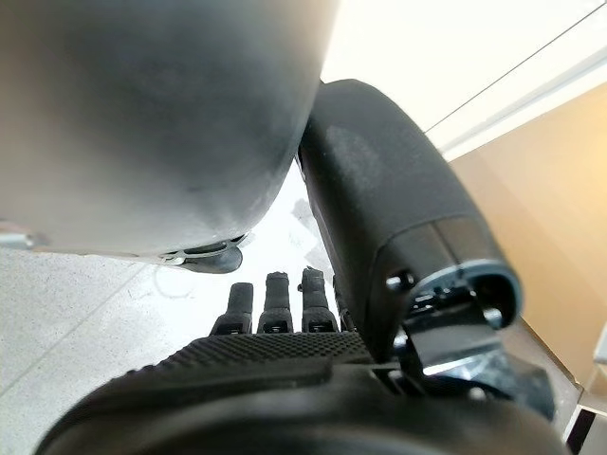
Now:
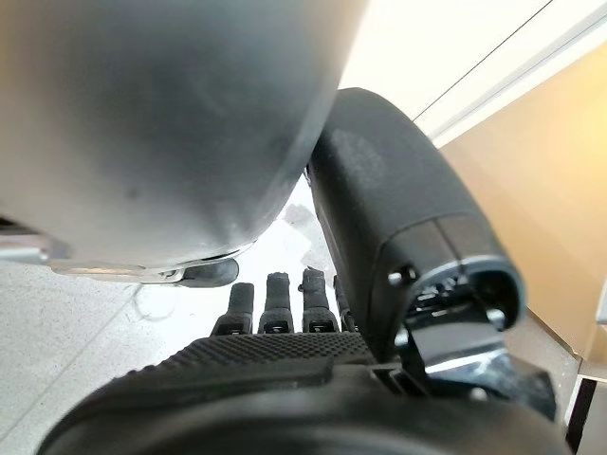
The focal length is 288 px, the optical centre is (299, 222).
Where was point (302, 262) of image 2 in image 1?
[306, 258]
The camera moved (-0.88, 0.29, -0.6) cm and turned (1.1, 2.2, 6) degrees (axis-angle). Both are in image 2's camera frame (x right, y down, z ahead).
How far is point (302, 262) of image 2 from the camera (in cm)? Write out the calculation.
In image 1: (306, 258)
Lens distortion: small
With the camera's turn undone = (306, 258) rotated by (-1.1, -2.2, -6) degrees = (299, 263)
Disparity in x = 299 - 302 = -3 px, too small to triangulate
Depth by eye ≈ 72.1 cm
